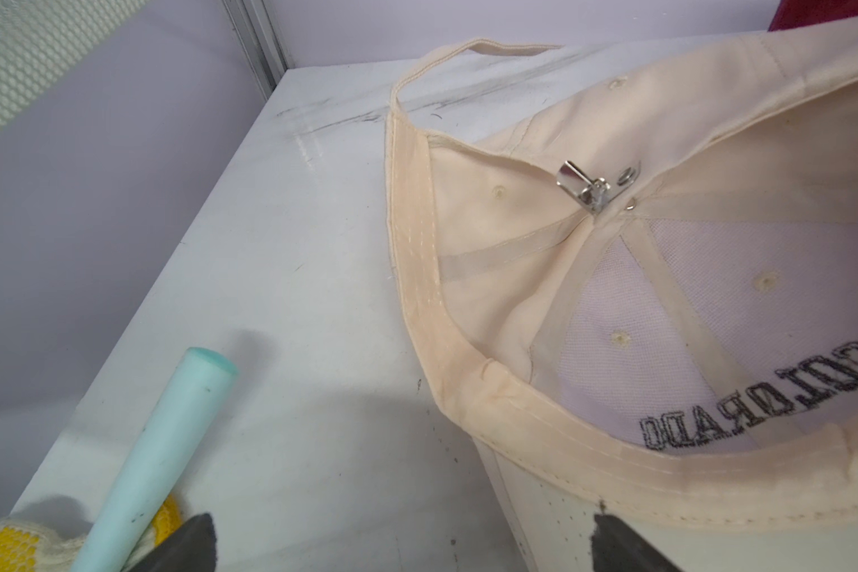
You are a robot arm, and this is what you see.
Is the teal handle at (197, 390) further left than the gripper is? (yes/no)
yes
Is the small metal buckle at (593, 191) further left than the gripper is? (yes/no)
no
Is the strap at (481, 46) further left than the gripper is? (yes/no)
no
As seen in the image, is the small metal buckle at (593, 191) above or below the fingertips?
In the image, the small metal buckle at (593, 191) is above the fingertips.
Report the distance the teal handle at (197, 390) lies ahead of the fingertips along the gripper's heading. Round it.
3 in ahead.
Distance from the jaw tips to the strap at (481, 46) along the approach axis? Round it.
It's 15 in.
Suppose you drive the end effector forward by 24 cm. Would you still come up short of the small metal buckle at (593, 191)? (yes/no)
no
